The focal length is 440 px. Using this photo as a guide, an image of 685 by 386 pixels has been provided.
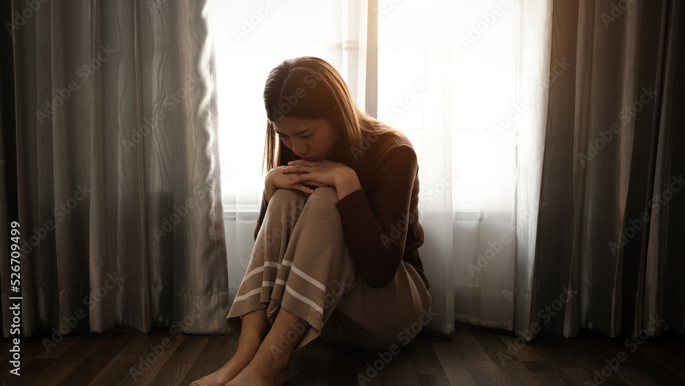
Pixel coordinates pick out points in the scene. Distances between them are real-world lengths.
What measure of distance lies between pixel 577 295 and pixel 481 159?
0.59 meters

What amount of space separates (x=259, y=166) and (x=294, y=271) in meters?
0.69

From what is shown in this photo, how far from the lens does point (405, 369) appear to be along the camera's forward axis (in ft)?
4.33

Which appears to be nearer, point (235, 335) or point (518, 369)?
point (518, 369)

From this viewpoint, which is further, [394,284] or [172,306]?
[172,306]

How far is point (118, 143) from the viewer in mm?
1643

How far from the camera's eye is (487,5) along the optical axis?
5.34ft

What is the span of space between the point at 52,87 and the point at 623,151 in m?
2.04

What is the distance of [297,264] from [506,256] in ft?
2.93

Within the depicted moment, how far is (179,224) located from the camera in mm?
1663

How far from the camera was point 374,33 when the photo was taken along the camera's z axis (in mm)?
1637

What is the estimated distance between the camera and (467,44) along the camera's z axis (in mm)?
1644

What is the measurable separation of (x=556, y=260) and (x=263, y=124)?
1226 mm

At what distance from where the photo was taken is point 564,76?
1.57m

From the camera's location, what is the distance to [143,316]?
5.32ft

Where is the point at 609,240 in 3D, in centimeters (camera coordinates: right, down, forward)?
(97, 17, 161)

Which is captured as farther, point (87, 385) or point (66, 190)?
point (66, 190)

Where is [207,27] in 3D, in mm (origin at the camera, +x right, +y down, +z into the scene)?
(-482, -593, 1584)

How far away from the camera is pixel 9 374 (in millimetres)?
1278

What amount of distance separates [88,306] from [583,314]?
1877 mm

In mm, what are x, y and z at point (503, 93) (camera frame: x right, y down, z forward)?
(599, -370, 1650)
